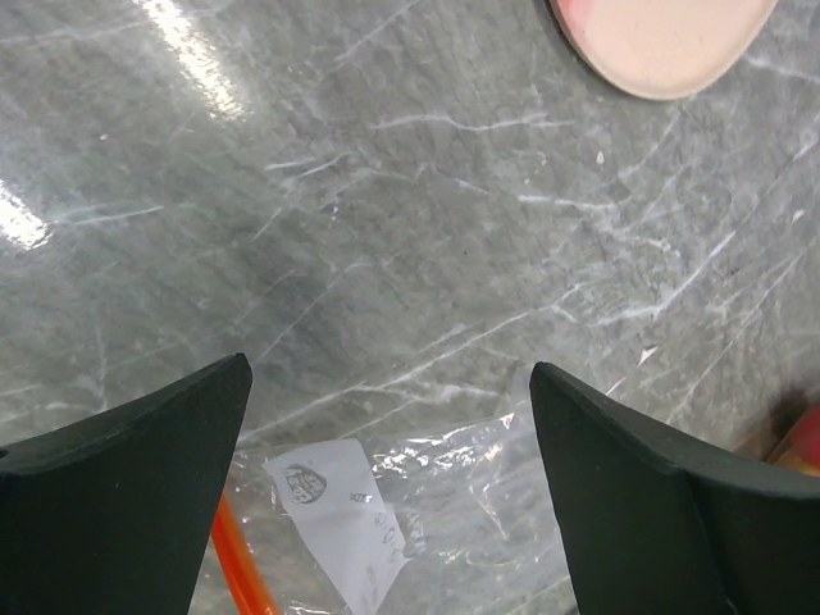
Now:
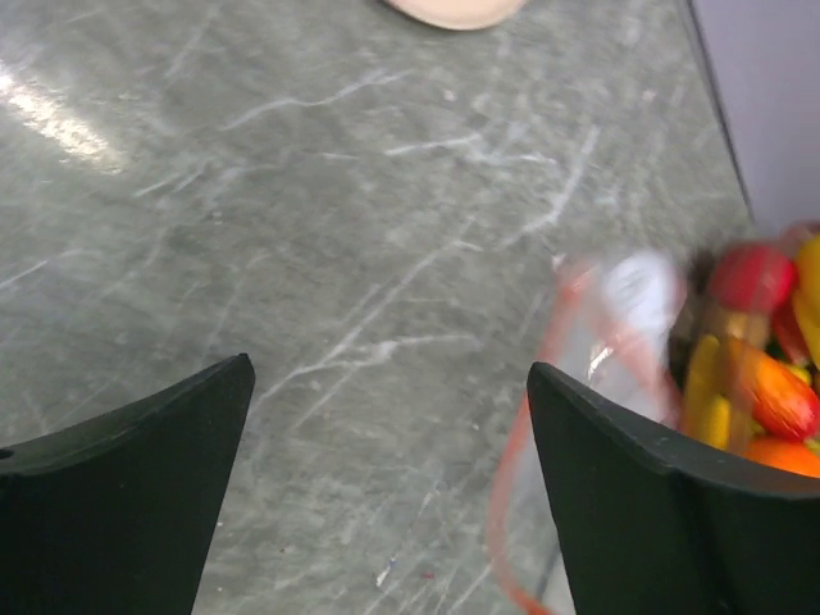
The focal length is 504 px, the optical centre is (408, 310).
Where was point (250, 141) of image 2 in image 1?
[392, 147]
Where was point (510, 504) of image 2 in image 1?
[512, 583]
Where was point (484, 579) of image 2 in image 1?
out of view
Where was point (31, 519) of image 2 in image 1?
on the gripper
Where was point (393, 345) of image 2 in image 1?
[457, 390]
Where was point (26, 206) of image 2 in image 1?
[162, 149]
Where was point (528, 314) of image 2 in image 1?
hidden
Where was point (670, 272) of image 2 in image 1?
[754, 400]
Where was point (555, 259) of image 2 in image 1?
[644, 353]
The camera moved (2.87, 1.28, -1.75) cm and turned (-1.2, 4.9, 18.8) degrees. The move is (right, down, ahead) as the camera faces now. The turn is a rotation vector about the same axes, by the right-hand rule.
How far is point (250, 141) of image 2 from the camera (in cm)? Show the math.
Same point in image 1: (392, 147)
Lens distortion: small
Without the rotation = (392, 147) rotated by (1.2, -4.9, -18.8) degrees = (295, 155)
Shift in x = 295 − 250 = 45 px
Pixels from centre = 295 − 408 = -113 px
Depth = (focal length × move right − pixels from centre × move ahead) / shift = (504 × 2.87 − (-113) × (-1.75)) / 45 = (1446.48 − 197.75) / 45 = 1248.73 / 45 = 27.7 cm
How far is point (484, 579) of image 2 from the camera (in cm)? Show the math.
Same point in image 1: out of view, so can't triangulate
Depth ≈ 46.3 cm
